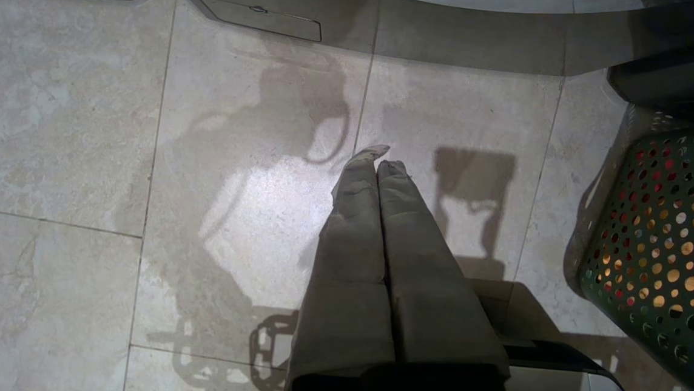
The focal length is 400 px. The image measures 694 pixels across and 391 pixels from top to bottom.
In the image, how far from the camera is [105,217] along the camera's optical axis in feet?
2.544

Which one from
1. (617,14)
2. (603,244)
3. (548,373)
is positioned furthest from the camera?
(603,244)

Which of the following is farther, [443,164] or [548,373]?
[443,164]

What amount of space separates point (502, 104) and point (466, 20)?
1.096ft

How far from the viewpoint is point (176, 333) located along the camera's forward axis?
0.804 m

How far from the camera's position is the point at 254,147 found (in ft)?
2.446

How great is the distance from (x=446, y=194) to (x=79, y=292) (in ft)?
2.525

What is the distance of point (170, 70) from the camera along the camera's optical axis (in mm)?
735

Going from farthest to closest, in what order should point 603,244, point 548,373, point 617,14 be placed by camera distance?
point 603,244, point 548,373, point 617,14

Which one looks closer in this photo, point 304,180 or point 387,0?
point 387,0

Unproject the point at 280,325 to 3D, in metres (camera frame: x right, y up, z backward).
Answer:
(-0.136, -0.261, -0.794)

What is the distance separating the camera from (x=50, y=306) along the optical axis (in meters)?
0.803

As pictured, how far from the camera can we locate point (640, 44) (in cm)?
45.4

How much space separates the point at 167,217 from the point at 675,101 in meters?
0.902

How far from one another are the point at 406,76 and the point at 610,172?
0.422m

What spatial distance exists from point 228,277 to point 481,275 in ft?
1.625

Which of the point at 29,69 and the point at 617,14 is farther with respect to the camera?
the point at 29,69

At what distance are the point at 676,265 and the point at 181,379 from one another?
887 millimetres

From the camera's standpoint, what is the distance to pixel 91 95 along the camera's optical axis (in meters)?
0.745

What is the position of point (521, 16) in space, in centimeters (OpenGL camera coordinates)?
(17.1, 17.6, -38.7)

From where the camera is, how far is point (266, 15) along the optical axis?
1.951ft

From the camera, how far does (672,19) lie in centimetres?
37.1

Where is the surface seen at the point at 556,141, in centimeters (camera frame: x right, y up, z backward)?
(38.5, 9.9, -73.1)
